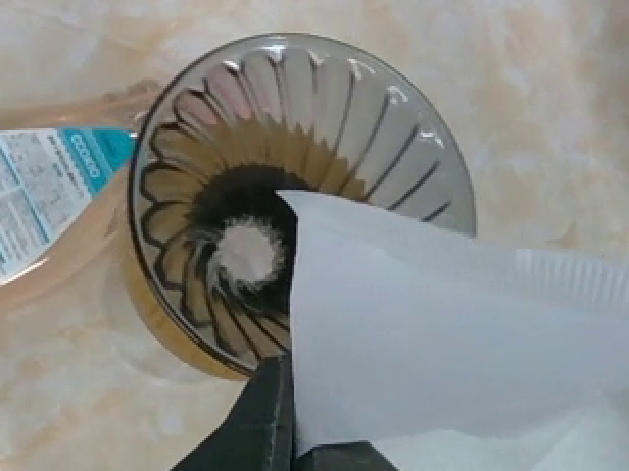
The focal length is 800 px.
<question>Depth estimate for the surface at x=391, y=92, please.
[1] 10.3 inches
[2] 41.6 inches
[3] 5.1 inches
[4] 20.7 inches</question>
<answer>[1] 10.3 inches</answer>
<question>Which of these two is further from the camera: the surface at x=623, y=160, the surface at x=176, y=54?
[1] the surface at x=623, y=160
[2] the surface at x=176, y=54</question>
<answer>[1] the surface at x=623, y=160</answer>
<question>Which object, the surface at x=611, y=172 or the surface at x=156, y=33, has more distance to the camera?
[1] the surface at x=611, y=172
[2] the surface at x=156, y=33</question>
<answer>[1] the surface at x=611, y=172</answer>
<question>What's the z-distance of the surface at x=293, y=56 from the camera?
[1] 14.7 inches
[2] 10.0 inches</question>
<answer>[2] 10.0 inches</answer>
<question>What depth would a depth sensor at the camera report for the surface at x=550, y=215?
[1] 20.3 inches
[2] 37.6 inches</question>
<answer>[1] 20.3 inches</answer>
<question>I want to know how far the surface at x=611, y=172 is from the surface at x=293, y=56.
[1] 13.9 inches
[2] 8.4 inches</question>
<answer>[1] 13.9 inches</answer>
